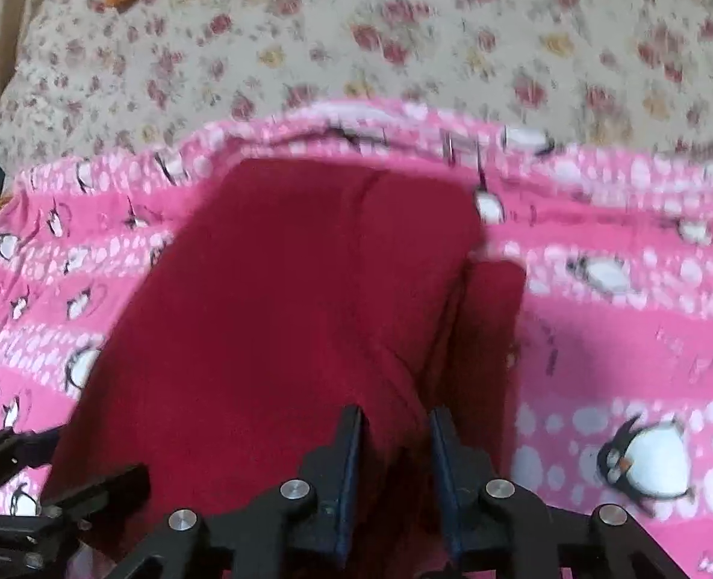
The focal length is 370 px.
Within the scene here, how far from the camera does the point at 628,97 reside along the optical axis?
8.75 inches

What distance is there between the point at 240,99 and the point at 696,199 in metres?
0.418

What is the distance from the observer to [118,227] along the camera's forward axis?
15.57 inches

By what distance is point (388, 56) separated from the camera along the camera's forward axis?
0.274 meters

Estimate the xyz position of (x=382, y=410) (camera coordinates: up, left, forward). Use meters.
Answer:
(-0.039, -0.008, 0.115)

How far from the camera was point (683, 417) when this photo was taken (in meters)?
0.125

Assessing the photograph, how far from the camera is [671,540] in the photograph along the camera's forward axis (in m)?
0.086

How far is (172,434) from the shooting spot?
0.131m

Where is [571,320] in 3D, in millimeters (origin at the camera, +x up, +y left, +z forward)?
(-16, -125, 192)

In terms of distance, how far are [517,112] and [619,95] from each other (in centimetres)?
9.8

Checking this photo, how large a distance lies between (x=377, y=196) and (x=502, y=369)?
0.354 ft

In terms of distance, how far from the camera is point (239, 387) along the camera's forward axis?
13.8 centimetres

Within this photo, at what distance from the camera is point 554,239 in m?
0.246

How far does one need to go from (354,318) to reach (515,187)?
190 millimetres

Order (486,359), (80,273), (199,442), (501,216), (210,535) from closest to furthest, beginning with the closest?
1. (210,535)
2. (199,442)
3. (486,359)
4. (501,216)
5. (80,273)

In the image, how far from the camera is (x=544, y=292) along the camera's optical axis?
8.32 inches

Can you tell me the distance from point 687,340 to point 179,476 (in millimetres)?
279

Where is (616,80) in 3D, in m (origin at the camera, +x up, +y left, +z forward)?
(0.187, -0.214, 0.222)

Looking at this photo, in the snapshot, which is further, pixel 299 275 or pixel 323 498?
pixel 299 275

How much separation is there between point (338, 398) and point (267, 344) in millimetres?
41

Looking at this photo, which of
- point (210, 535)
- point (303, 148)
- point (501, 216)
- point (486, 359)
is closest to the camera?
point (210, 535)

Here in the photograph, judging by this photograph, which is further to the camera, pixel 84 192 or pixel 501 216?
pixel 84 192

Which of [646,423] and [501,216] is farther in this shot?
[501,216]
